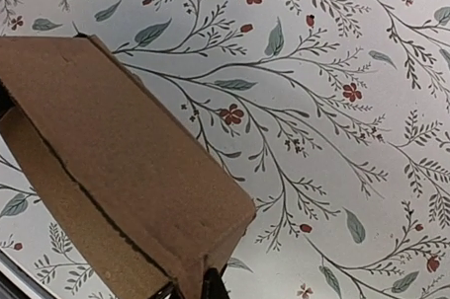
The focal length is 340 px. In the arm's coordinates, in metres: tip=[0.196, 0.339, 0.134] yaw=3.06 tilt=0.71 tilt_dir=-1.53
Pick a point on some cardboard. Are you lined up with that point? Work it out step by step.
Cardboard: pixel (143, 201)
Spot straight below the gripper: (218, 236)
Error right in the image ≈ -0.015 m
Error up in the image ≈ 0.025 m
Image right, in the arm's axes = (cos(yaw), sin(yaw)) = (cos(3.06), sin(3.06)) = (-0.997, 0.082)
Image up, in the arm's axes = (-sin(yaw), cos(yaw)) = (-0.082, -0.997)
Move = error right × image right + error up × image up = -0.015 × (-0.997, 0.082) + 0.025 × (-0.082, -0.997) = (0.013, -0.026) m
Target = tip + move = (0.196, 0.339) + (0.013, -0.026) = (0.209, 0.313) m
Distance to move = √(0.013² + (-0.026)²) = 0.029 m
Lined up (within 0.02 m)? 0.029 ≥ 0.02, so no
